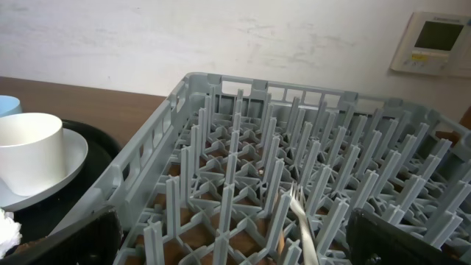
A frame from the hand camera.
To bring the fork at (x=296, y=192) to the plate at (x=13, y=202), is the motion to the right or to the left in the image? Left
What's the sideways direction that gets the gripper clear of the blue cup at (x=12, y=107)? Right
Toward the plate at (x=13, y=202), does the blue cup at (x=12, y=107) need to move up or down in the image? Down
On screen, is the fork at (x=296, y=192) positioned down or up compared with the blue cup at (x=12, y=107)? Down
Determine whether a 40 cm forward translation of the gripper leaves the fingertips short of the point level with the fork at (x=296, y=192). Write 1 for yes and 0 for no. 0
